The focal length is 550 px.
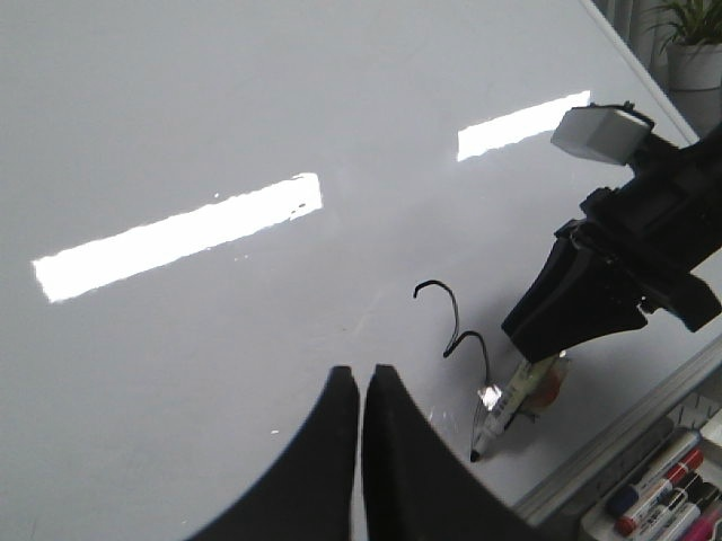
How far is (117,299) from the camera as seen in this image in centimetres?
32.8

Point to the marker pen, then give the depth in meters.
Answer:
[502, 411], 0.370 meters

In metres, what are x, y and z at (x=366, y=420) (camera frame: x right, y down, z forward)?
(0.001, 0.030, 0.096)

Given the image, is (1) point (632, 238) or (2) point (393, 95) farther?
(2) point (393, 95)

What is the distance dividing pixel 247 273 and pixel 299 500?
308 mm

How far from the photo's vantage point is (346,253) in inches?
15.95

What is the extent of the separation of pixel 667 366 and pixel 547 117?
0.847 ft

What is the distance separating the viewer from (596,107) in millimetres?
313

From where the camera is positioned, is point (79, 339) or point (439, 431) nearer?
point (79, 339)

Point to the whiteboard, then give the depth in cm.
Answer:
(227, 102), 41.8 cm

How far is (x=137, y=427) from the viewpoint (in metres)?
0.304

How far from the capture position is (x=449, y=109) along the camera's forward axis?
0.514m

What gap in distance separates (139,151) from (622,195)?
1.011ft

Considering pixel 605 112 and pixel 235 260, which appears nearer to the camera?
pixel 605 112

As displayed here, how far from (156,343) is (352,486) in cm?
28.3

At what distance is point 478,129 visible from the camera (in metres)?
0.518

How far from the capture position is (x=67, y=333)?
1.018 ft

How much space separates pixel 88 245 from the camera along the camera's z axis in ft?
1.097

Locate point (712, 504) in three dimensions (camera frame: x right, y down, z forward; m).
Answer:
(0.339, 0.248, 0.540)
